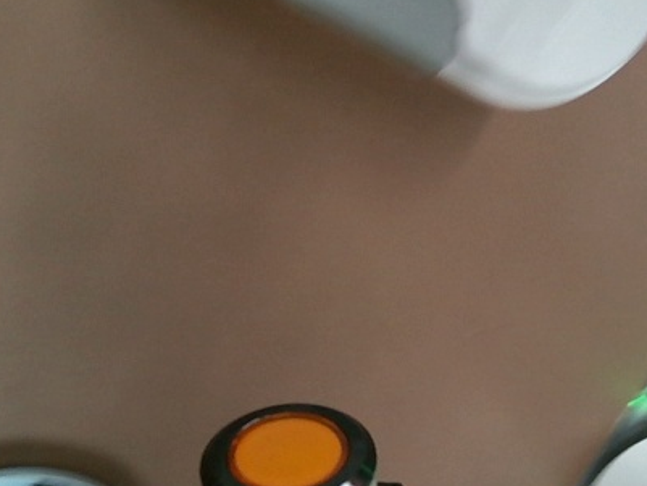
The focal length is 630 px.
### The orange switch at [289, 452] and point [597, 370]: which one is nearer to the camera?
the orange switch at [289, 452]

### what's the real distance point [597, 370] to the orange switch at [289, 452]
approximately 49.0 cm

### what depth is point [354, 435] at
approximately 12.8 cm

